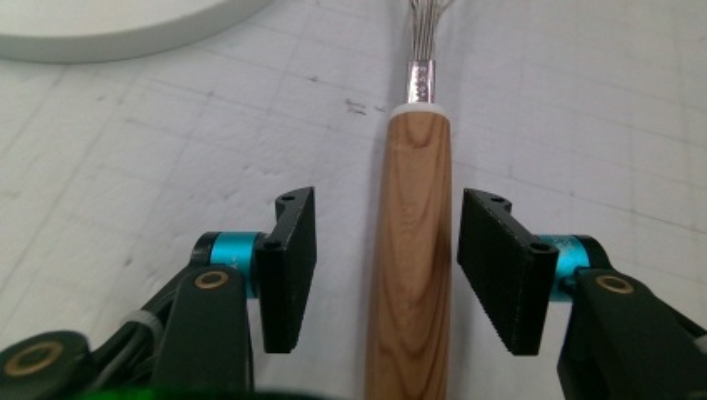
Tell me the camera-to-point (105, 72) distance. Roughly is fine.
around 6 inches
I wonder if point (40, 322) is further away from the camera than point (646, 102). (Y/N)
N
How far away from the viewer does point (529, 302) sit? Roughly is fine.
around 3 inches
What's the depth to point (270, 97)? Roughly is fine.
around 6 inches
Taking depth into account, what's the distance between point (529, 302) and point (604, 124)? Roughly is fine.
around 5 inches
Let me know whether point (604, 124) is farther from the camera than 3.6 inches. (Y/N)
Y
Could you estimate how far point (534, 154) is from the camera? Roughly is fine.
around 6 inches
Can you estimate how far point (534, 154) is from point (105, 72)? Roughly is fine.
around 7 inches
